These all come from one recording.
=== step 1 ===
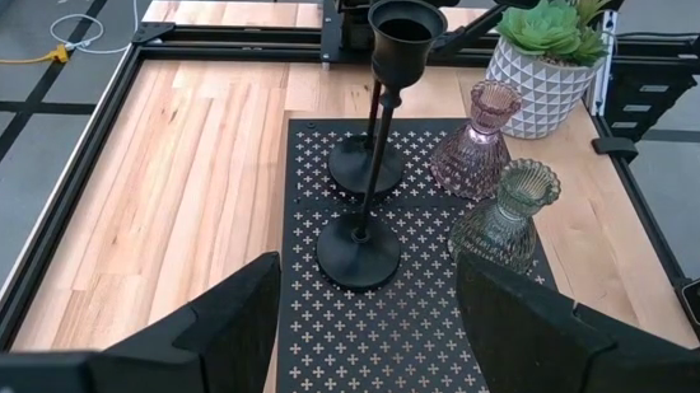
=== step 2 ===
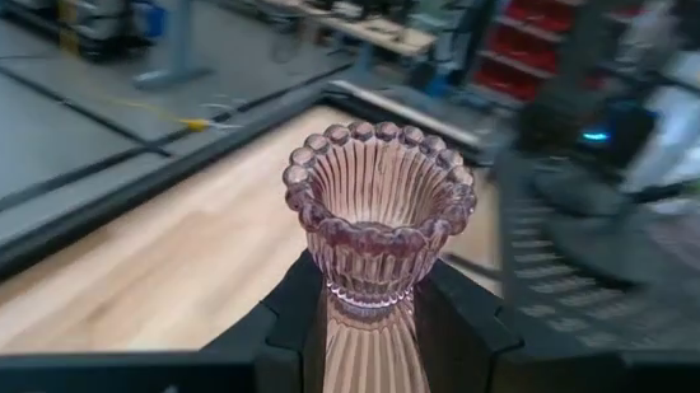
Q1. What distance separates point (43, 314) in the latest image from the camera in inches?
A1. The camera sees point (43, 314) in the latest image at a depth of 10.3 inches.

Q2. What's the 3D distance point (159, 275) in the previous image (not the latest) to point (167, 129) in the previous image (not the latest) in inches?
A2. Measured in 3D, the distance from point (159, 275) in the previous image (not the latest) to point (167, 129) in the previous image (not the latest) is 9.4 inches.

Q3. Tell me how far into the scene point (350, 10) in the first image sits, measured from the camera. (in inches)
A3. From the lens, point (350, 10) in the first image is about 25.1 inches away.

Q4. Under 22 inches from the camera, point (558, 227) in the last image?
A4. yes

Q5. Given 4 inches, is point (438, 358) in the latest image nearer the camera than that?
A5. yes

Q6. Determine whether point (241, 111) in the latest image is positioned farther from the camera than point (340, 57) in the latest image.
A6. no

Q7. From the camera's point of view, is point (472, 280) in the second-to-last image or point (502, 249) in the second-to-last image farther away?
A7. Of point (502, 249) in the second-to-last image and point (472, 280) in the second-to-last image, the camera is farther from point (502, 249) in the second-to-last image.

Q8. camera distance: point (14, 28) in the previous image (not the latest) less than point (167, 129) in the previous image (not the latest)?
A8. no

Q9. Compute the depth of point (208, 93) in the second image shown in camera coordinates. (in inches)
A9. Along the camera's viewing axis, point (208, 93) in the second image shown is 110.3 inches out.

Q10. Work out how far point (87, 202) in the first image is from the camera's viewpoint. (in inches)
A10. The estimated depth of point (87, 202) in the first image from the camera is 20.0 inches.

